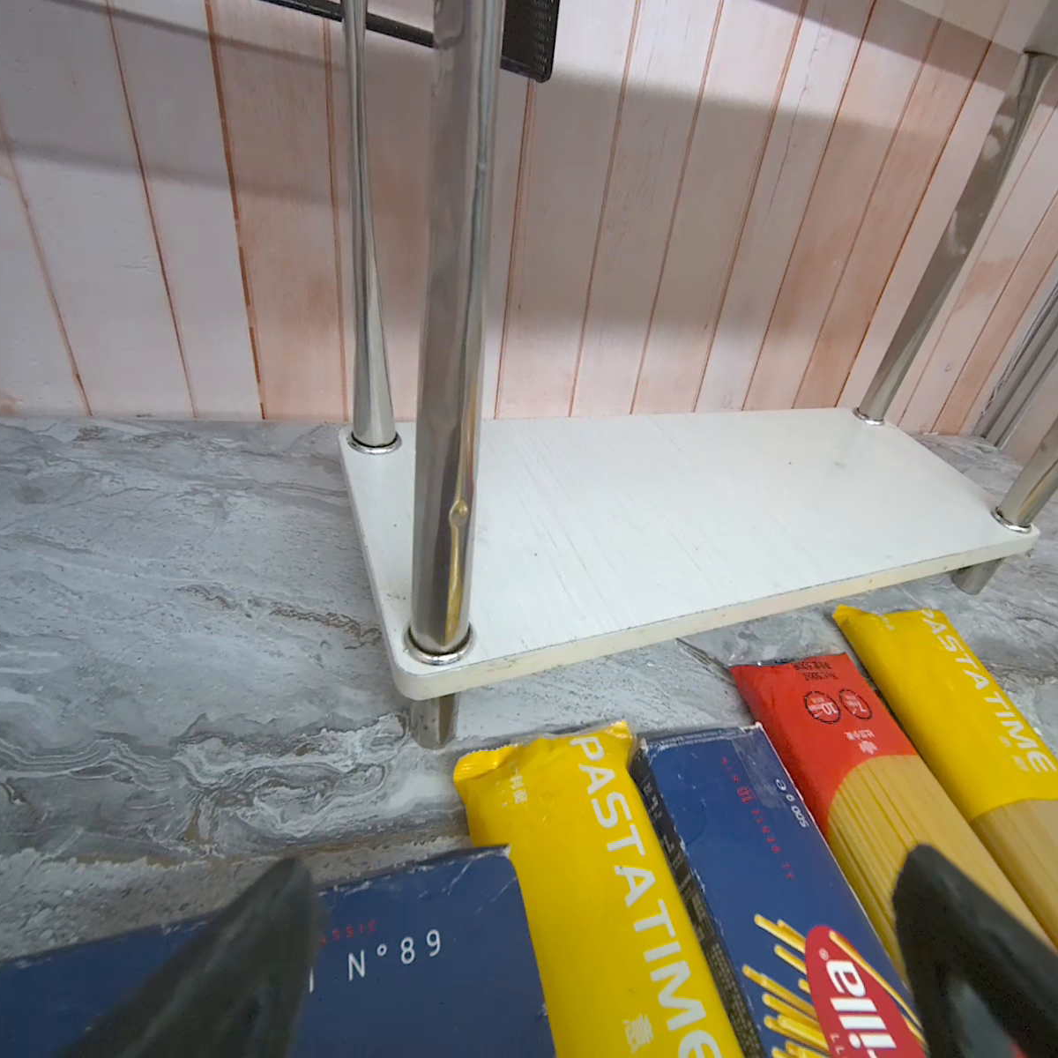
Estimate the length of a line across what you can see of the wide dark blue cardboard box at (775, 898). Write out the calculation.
Physical size ~ 6.7 cm
Edge pixels: (697, 930), (841, 872)
Apparent size = sqrt((841 - 697)**2 + (930 - 872)**2) = 155 px
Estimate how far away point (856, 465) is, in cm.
48.9
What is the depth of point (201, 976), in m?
0.068
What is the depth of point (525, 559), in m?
0.316
